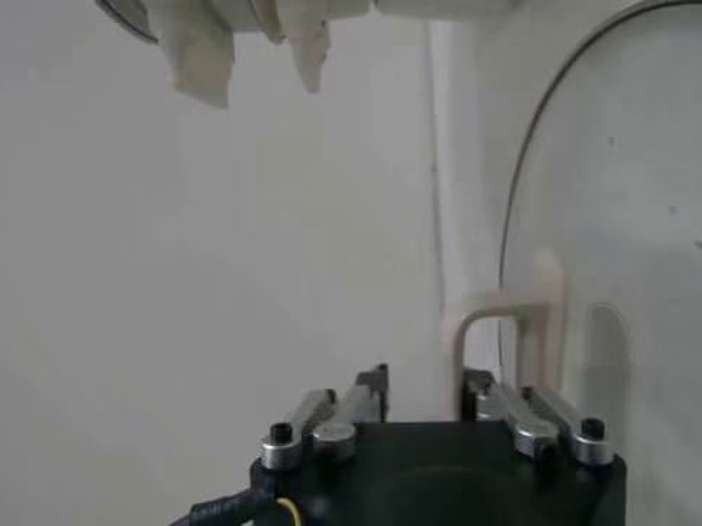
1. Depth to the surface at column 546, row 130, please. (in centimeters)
24.3 cm
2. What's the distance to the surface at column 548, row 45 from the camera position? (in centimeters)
23.3 cm
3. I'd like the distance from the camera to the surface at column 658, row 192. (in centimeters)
15.7 cm
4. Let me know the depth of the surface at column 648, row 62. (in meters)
0.154 m
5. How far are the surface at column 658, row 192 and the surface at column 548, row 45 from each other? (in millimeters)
116 mm
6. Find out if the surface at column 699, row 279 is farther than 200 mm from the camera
no
